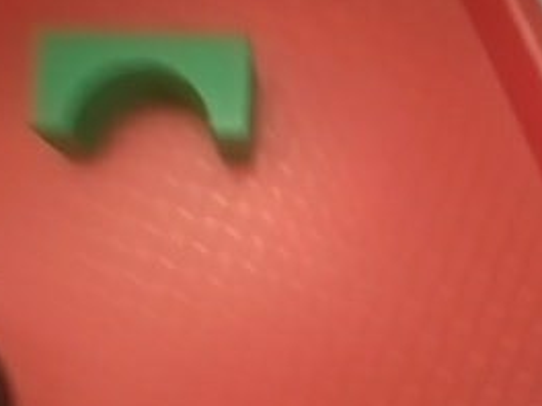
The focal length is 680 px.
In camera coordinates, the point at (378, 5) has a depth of 24.4 centimetres.
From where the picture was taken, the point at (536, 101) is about 22.7 centimetres away.
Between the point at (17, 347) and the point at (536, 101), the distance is 19.2 centimetres.
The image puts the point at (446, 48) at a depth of 24.0 centimetres.
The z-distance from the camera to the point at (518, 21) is 22.6 centimetres.
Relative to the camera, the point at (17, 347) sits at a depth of 22.5 centimetres.
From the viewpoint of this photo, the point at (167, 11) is 24.5 centimetres away.
